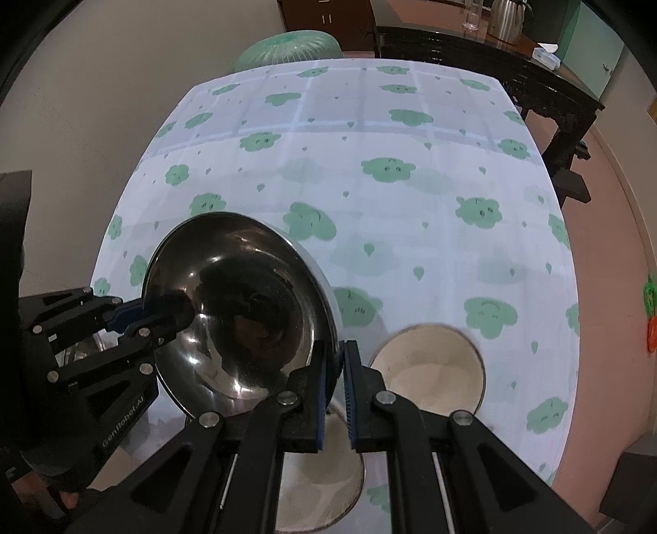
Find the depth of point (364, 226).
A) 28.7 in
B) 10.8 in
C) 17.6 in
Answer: B
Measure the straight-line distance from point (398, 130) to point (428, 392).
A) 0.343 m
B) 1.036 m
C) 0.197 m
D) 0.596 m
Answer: A
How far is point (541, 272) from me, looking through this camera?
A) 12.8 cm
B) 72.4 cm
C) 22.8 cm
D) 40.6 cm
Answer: C
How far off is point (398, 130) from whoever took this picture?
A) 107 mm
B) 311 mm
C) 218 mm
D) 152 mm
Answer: B
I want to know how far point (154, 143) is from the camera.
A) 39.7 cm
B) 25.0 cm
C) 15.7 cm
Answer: A
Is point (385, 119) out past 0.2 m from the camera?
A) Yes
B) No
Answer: A
